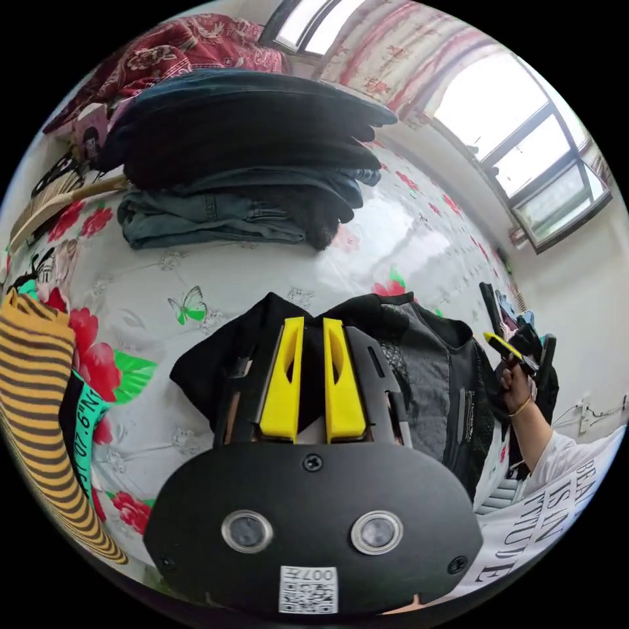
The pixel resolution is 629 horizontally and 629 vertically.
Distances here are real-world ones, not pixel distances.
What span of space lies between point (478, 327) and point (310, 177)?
633 millimetres

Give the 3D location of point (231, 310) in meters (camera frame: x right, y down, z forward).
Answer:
(-0.103, -0.011, 0.211)

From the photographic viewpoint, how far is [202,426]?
6.15 inches

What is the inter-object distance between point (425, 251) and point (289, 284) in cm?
42.9

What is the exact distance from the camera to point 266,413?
0.065 meters

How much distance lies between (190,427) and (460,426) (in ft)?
1.566

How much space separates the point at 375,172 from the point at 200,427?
436 millimetres

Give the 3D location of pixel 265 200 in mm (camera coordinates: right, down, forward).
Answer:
(-71, -166, 223)

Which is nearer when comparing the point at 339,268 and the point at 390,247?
the point at 339,268

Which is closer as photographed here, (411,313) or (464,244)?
(411,313)

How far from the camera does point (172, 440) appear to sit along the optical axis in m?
0.136

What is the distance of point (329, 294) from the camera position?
0.273 m

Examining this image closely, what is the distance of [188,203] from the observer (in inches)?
7.35

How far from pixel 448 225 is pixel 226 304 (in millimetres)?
976

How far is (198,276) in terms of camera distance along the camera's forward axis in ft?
0.678

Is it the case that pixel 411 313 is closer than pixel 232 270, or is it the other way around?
pixel 232 270

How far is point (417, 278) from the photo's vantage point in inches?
15.12

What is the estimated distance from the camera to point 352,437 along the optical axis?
6.1cm

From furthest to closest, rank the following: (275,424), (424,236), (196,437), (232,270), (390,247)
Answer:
1. (424,236)
2. (390,247)
3. (232,270)
4. (196,437)
5. (275,424)

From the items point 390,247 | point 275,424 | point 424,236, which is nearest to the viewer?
point 275,424

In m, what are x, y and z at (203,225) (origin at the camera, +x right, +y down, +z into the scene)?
(-0.156, -0.129, 0.208)

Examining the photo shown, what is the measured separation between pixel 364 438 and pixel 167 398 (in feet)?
0.677

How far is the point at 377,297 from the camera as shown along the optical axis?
246mm
